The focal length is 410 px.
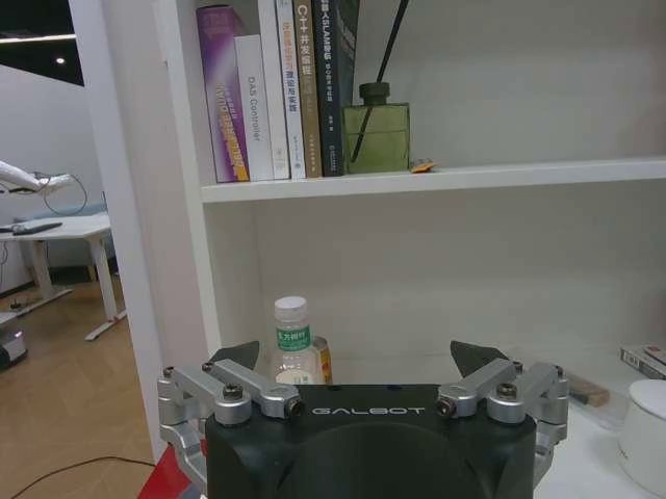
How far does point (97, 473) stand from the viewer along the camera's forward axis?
156.8 cm

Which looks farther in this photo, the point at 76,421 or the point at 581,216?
the point at 76,421

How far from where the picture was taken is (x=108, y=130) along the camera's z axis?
68.9 centimetres

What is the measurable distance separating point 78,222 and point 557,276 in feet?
11.42

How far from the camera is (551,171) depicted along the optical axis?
0.45 metres

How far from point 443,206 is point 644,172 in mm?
298

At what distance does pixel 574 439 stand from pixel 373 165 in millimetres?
447

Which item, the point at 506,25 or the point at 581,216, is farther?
the point at 581,216

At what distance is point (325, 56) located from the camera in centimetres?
47.6

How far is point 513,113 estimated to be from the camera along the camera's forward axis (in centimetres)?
65.9

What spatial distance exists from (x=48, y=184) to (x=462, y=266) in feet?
9.11

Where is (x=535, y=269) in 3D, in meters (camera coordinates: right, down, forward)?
(0.354, 0.026, 0.718)

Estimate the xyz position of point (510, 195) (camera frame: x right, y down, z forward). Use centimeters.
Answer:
(29.7, -10.0, 68.8)

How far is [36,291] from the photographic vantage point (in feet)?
12.81

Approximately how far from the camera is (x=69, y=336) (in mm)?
2855

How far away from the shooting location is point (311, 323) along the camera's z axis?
0.76m

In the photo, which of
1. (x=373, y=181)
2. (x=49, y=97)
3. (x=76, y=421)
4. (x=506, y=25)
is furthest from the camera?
(x=49, y=97)

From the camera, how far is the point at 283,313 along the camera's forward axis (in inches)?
19.05

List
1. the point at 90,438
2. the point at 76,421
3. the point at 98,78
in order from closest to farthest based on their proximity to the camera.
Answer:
the point at 98,78 < the point at 90,438 < the point at 76,421

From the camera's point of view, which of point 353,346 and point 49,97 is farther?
point 49,97

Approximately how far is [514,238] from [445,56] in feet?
1.06

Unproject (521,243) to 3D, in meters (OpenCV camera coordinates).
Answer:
(0.326, -0.020, 0.708)

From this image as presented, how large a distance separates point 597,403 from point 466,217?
0.34 m
